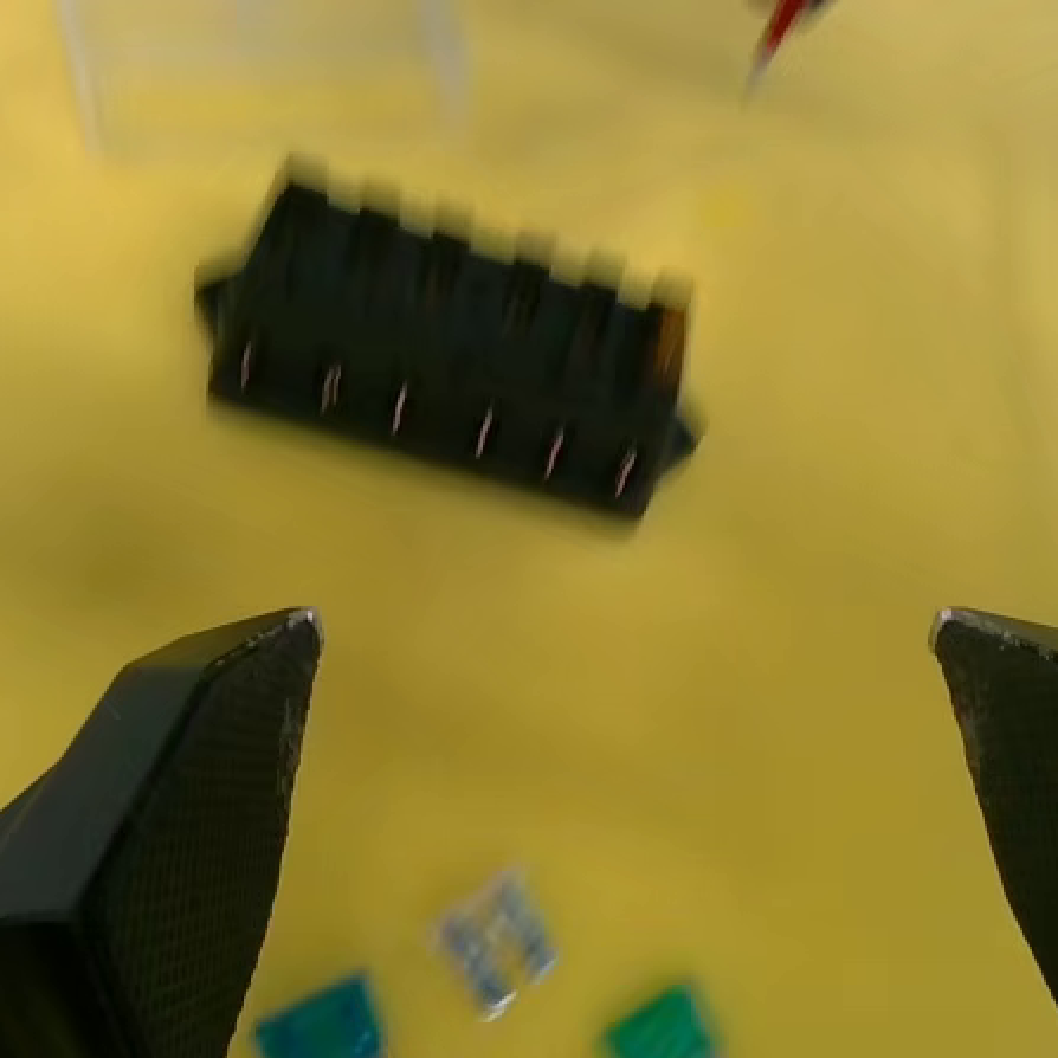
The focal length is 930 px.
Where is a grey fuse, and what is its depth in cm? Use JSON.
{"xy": [495, 933], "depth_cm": 15.2}
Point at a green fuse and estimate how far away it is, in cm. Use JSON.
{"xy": [663, 1042], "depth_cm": 15.0}
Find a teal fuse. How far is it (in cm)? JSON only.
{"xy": [320, 1037], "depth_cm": 13.9}
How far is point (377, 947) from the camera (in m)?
0.146
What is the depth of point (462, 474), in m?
0.198
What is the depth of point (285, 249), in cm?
18.0
